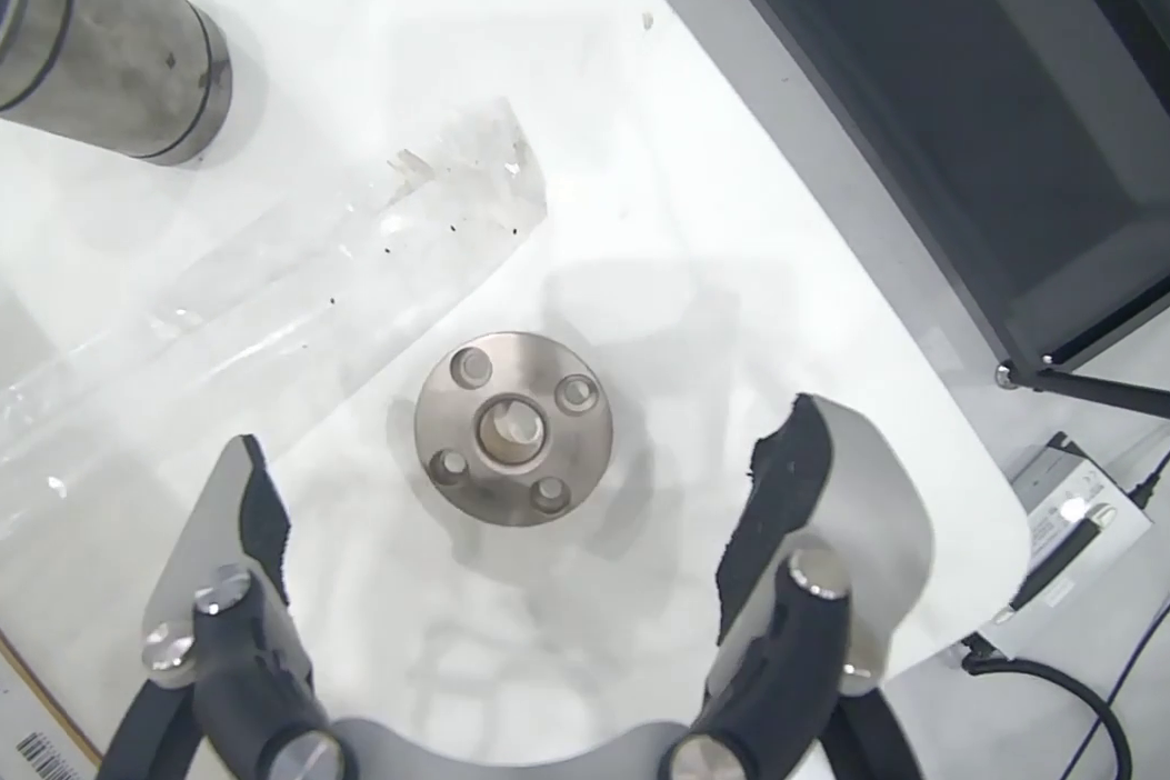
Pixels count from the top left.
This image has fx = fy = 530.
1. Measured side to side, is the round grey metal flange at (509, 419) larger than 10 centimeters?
Nope.
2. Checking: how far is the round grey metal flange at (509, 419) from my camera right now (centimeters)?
14.9 centimeters.
